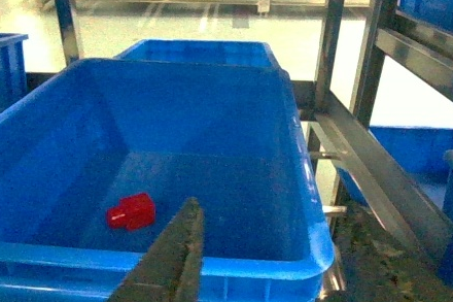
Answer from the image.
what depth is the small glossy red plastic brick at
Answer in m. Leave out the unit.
0.518

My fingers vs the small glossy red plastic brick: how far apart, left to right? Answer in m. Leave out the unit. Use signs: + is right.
-0.132

